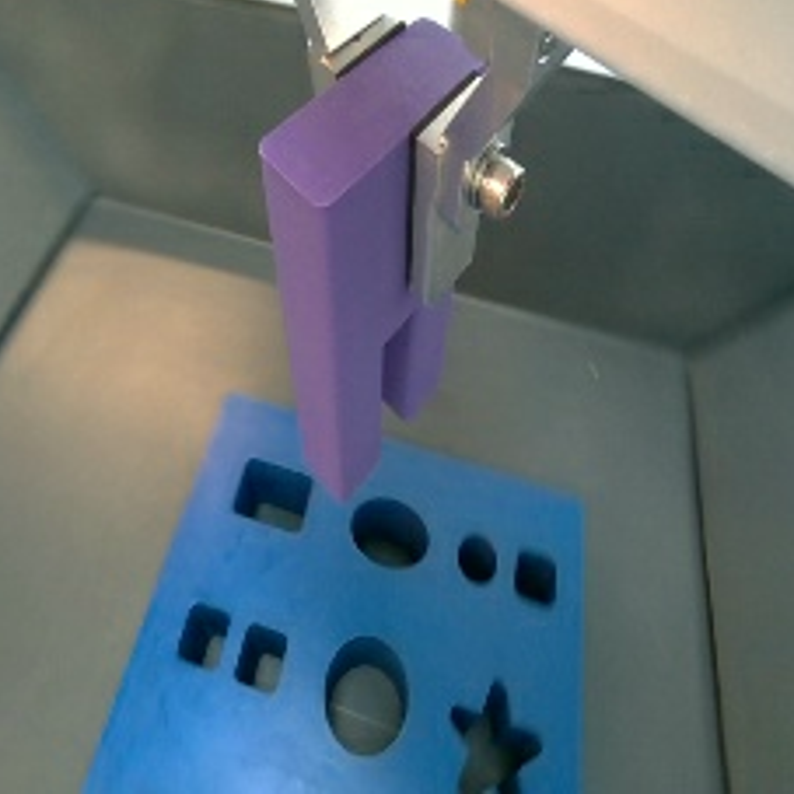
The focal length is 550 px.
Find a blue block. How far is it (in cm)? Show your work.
Pixel: (459, 585)
Endpoints: (155, 596), (578, 596)
Size in the image = 578 - 155 = 423 px
Physical size ≈ 23.1 cm
Depth = focal length * physical size / size in the image = 550 * 23.1 / 423 = 30.0 cm
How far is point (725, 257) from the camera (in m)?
0.386
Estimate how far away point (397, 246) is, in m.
0.129
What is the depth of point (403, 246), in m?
0.131
